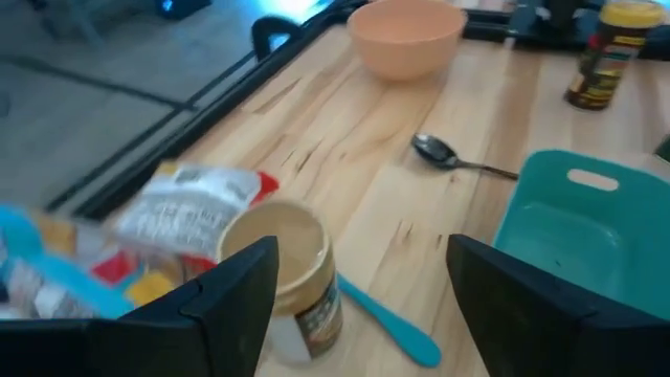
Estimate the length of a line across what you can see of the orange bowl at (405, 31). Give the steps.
Actual size ≈ 13.2 cm
Edges: (353, 40), (459, 40)
Size in pixels = 459 − 353 = 106 px
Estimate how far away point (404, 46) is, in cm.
40.0
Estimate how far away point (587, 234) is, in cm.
28.1
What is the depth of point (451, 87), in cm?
45.7
